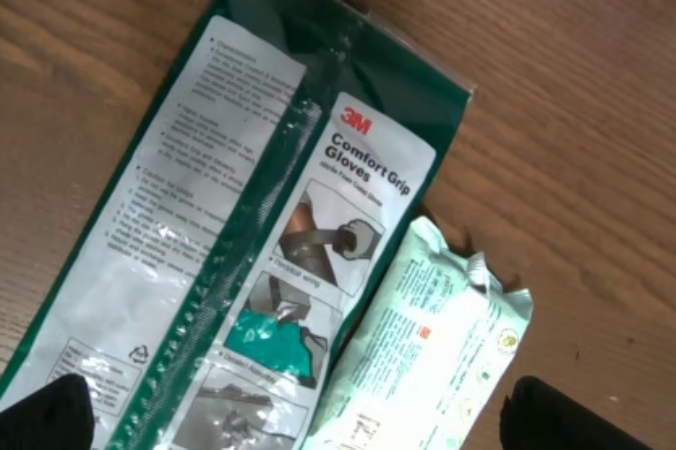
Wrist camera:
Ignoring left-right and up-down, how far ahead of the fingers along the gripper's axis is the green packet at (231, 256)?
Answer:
approximately 13.6 cm
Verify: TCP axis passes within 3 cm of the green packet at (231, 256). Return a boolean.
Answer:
false
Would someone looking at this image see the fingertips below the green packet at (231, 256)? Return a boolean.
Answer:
true
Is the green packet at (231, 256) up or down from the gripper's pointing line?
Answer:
down
